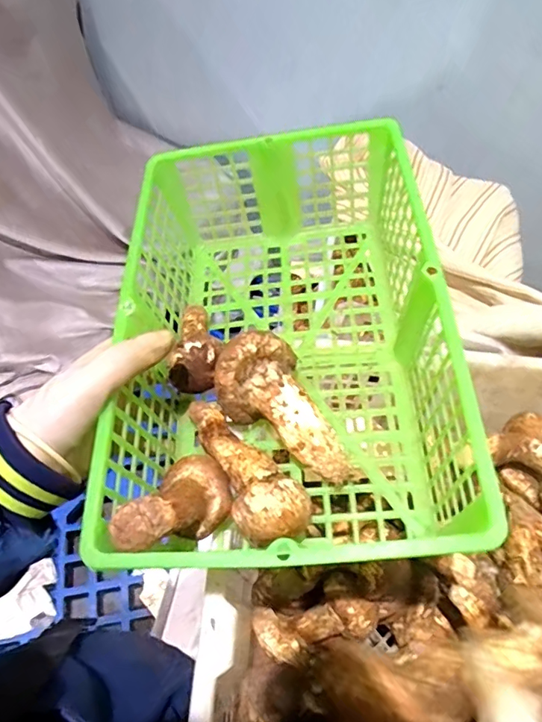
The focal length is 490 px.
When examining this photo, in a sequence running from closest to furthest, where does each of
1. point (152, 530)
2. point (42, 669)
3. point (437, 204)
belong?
point (152, 530), point (42, 669), point (437, 204)

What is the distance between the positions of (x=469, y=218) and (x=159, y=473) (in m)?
0.858

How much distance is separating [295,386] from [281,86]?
1.305m

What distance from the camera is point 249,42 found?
1.287 m

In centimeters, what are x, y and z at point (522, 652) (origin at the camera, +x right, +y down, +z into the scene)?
(13.6, 15.8, 26.8)

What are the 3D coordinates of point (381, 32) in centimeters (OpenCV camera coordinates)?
(30.2, -90.2, 135.2)

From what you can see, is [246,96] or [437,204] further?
[246,96]

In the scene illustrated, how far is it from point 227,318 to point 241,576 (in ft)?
0.734

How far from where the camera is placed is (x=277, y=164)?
0.431 m

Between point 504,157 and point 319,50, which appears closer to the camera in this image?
point 504,157

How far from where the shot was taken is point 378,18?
1328 millimetres

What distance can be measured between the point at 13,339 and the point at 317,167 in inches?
39.12

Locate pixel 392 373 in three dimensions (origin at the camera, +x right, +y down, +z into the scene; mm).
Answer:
(97, 10, 393)

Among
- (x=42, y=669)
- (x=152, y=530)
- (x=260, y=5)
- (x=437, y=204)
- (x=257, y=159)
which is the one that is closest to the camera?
(x=152, y=530)

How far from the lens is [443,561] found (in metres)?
0.409

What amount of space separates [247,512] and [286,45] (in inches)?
54.80

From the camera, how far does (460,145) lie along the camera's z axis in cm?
110.1

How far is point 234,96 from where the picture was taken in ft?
4.435

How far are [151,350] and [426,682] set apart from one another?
0.811 ft

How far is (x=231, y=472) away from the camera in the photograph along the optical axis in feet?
1.079

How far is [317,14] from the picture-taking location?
1.310 meters

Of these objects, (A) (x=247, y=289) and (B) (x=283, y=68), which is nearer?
(A) (x=247, y=289)

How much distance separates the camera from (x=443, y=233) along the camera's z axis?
954 mm
